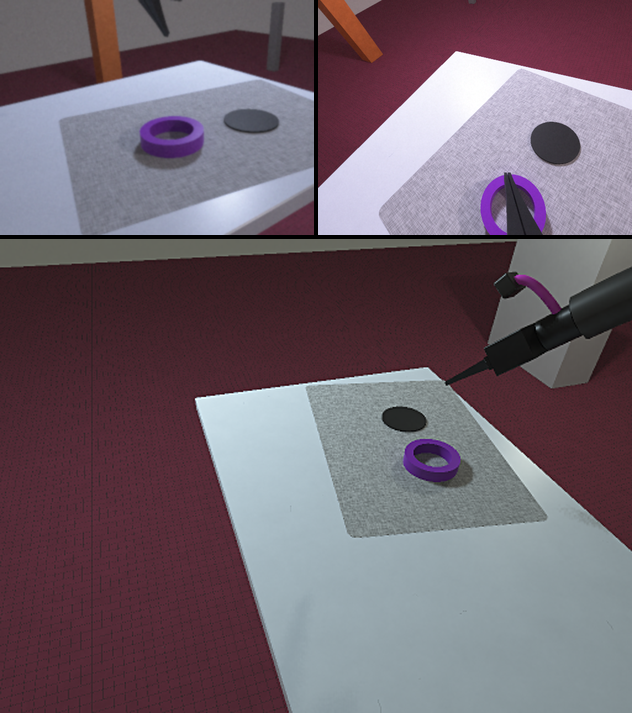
> Verify: the coaster near 555,143 has smaller depth from the camera than the surface at 346,26. Answer yes or no.
yes
> Verify: the surface at 540,211 has smaller depth from the camera than the surface at 449,53. Answer yes or no.
yes
> Verify: the surface at 339,198 has smaller depth from the camera than the surface at 595,55. Answer yes or no.
yes
> Judging from the image, how far is the surface at 578,39 from the coaster near 555,143?
They're about 2.03 m apart.
> Would the surface at 578,39 be more than 3 m from the camera in this shot? Answer yes or no.
no
> Distance from camera to the surface at 470,53: does it exceed 4 m? Answer yes or no.
no
